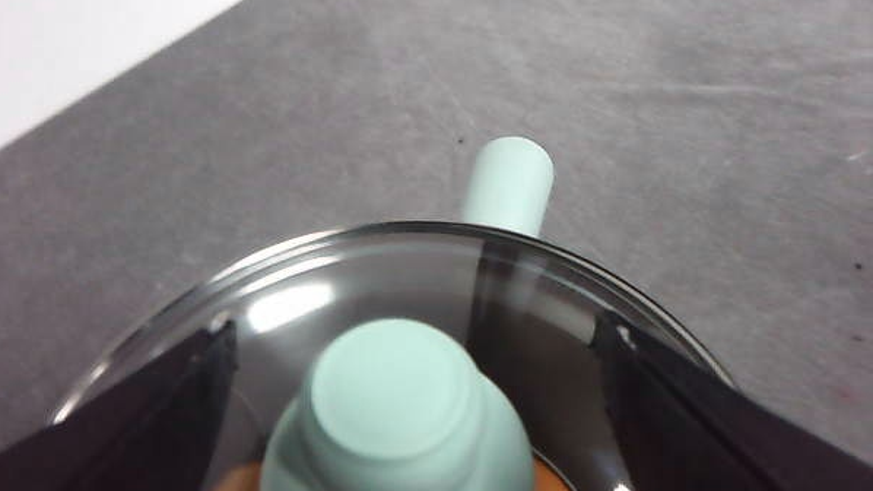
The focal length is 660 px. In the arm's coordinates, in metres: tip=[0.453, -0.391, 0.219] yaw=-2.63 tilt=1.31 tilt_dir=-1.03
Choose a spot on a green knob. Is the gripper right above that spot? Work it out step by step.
Green knob: pixel (397, 433)
Going straight down, the gripper lands at: (422, 335)
Offset right in the image ≈ -0.004 m
Offset up in the image ≈ -0.022 m
Image right, in the arm's axes = (cos(yaw), sin(yaw)) = (cos(-2.63), sin(-2.63)) = (-0.872, -0.490)
Image up, in the arm's axes = (-sin(yaw), cos(yaw)) = (0.490, -0.872)
Move = offset right × image right + offset up × image up = -0.004 × (-0.872, -0.490) + (-0.022) × (0.490, -0.872) = (-0.007, 0.021) m
Target = tip + move = (0.453, -0.391) + (-0.007, 0.021) = (0.446, -0.370) m
Length of the move = √((-0.007)² + 0.021²) = 0.022 m
Lined up (within 0.02 m)? 0.022 ≥ 0.02, so no
